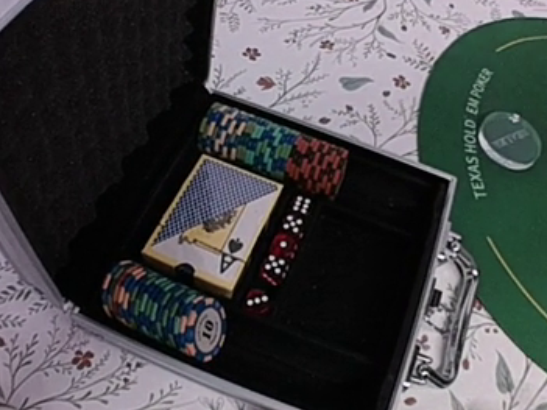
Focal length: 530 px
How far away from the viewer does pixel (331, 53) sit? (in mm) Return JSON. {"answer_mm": 487}
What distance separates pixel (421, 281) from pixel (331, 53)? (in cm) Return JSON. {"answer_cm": 25.1}
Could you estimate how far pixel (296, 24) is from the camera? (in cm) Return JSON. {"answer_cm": 50.7}
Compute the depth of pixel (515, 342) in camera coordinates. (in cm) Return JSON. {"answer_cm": 34.8}
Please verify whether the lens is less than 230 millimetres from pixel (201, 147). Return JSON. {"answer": false}
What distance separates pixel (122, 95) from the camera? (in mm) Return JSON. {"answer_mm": 295}
